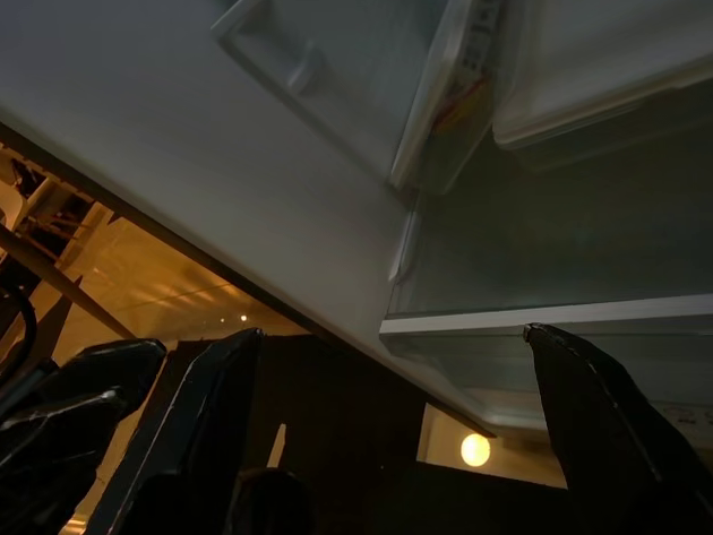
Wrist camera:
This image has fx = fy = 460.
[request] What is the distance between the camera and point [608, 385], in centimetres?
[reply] I'd estimate 7.9cm.
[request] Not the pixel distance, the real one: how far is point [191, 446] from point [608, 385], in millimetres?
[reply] It comes to 69mm.
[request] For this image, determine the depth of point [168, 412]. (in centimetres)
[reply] It's 7.3cm away.
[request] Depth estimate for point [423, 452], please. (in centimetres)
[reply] I'd estimate 87.1cm.
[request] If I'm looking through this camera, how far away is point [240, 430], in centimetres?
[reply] Point [240, 430] sits about 9.1cm away.
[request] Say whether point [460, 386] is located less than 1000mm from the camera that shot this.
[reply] yes
